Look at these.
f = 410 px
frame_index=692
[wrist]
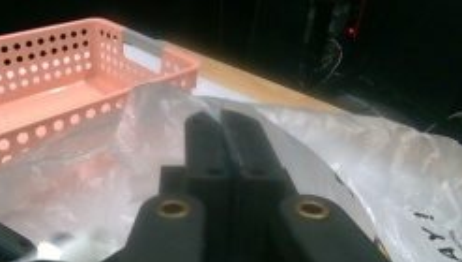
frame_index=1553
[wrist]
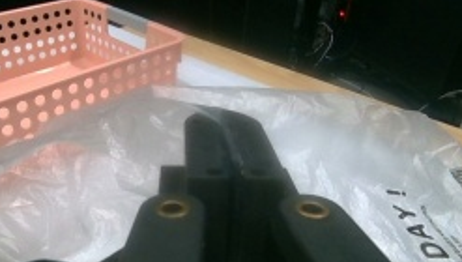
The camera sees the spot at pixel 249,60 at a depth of 2.0 feet.
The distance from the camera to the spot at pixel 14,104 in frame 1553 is 1.0 feet.
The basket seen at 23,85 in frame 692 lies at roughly 1.6 feet from the camera.
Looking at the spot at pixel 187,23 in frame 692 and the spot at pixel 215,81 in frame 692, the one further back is the spot at pixel 187,23 in frame 692.
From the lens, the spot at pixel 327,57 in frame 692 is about 6.4 feet away.
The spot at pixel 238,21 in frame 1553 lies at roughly 5.5 feet from the camera.
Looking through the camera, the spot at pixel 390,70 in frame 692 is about 6.2 feet away.
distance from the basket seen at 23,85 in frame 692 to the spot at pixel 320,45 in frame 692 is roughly 5.3 feet
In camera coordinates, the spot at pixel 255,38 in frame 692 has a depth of 5.7 feet.
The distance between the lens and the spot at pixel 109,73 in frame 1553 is 1.1 feet.
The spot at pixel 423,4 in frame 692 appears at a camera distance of 5.6 feet.
